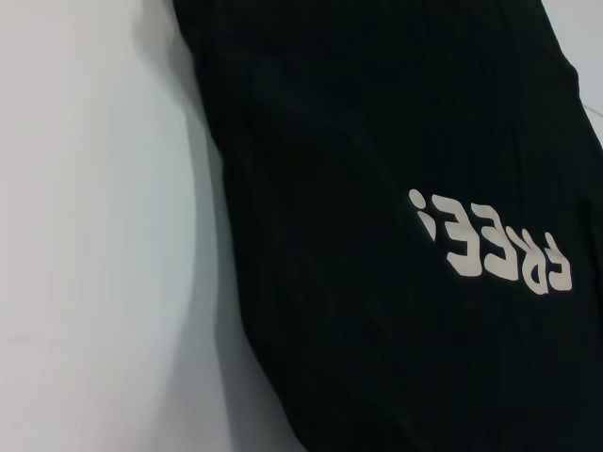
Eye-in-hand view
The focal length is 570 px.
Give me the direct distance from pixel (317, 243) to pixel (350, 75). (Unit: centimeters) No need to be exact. 14 cm
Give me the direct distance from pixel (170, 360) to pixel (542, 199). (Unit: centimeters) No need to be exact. 35 cm
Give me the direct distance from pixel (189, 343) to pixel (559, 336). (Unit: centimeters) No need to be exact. 27 cm
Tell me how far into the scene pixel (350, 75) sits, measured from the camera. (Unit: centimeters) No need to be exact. 35 cm
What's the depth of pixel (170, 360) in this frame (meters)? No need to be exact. 0.20 m
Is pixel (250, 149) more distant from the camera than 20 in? no
